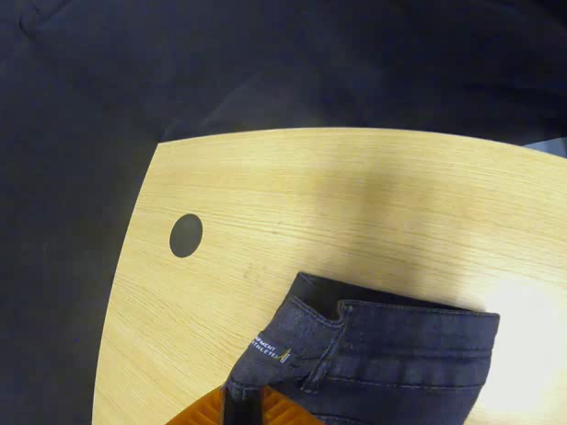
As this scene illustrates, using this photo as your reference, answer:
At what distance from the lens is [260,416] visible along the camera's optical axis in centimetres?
8.7

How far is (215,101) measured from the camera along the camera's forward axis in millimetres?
509

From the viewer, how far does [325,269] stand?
0.846 feet

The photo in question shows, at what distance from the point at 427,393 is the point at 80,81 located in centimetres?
54.1

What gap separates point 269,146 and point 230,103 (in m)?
0.245

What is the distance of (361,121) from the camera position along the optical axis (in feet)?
2.374

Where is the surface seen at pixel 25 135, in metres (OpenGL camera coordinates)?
(-0.308, 0.133, -0.254)

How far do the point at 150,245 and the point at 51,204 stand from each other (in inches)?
6.36

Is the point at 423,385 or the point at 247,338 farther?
the point at 247,338

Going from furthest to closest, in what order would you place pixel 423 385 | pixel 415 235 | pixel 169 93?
pixel 169 93 > pixel 415 235 > pixel 423 385

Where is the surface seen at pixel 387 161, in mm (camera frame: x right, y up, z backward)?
(100, 58, -270)

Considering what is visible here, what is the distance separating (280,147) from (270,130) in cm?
4.2

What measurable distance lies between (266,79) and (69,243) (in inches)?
19.27

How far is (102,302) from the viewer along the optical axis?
1.278 feet

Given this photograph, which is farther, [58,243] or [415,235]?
[58,243]

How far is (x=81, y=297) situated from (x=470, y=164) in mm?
530

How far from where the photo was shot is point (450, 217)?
221 millimetres

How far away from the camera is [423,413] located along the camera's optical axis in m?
0.140

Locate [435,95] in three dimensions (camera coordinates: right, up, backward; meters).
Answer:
(0.407, 0.366, -0.647)

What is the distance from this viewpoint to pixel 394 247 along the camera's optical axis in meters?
0.236

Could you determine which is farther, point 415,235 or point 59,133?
point 59,133

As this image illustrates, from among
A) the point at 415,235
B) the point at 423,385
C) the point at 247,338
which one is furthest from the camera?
the point at 247,338

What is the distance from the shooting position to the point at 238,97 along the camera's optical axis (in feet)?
1.754
